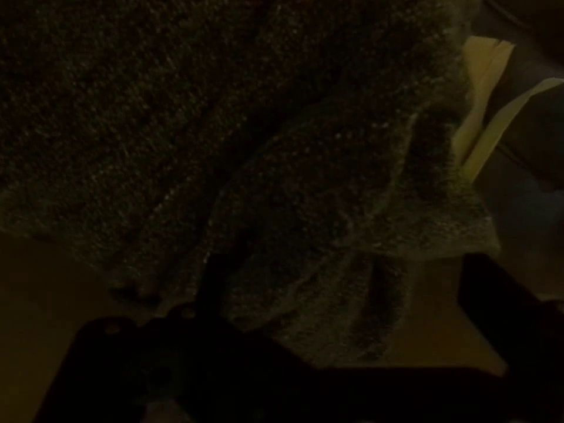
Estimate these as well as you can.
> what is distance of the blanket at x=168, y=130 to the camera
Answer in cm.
20.4 cm
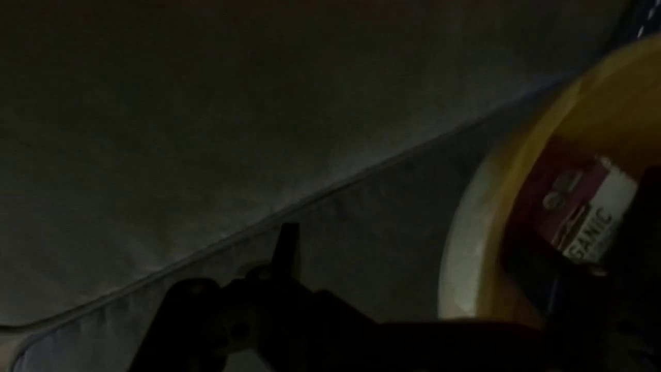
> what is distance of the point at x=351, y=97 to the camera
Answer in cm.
23.3 cm
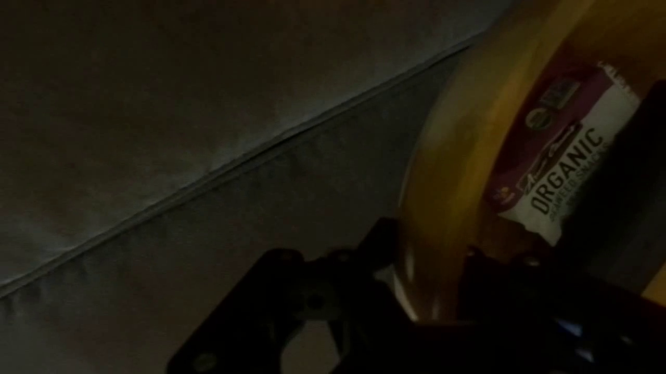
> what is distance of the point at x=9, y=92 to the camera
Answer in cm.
14.9 cm
